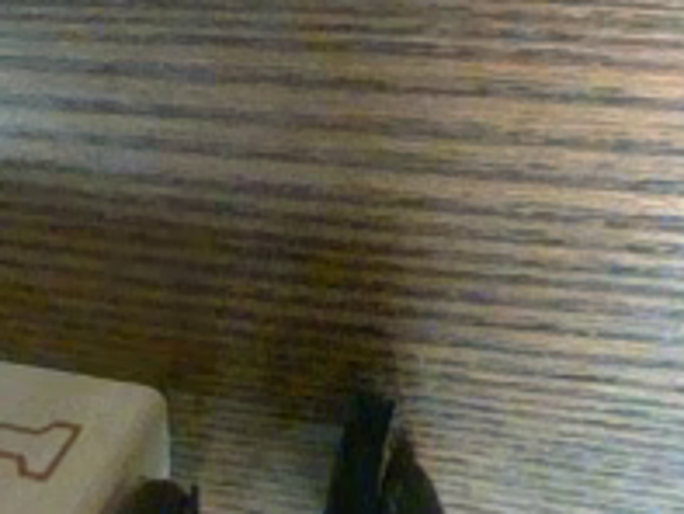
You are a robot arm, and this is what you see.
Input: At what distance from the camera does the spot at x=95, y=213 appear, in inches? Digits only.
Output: 3.7
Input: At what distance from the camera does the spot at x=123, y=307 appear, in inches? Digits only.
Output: 3.9
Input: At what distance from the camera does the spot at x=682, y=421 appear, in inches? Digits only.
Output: 3.6
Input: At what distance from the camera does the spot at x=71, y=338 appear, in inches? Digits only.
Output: 4.0
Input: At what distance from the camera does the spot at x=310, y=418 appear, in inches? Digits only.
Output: 3.9
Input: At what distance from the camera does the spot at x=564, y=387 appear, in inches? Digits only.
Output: 3.7
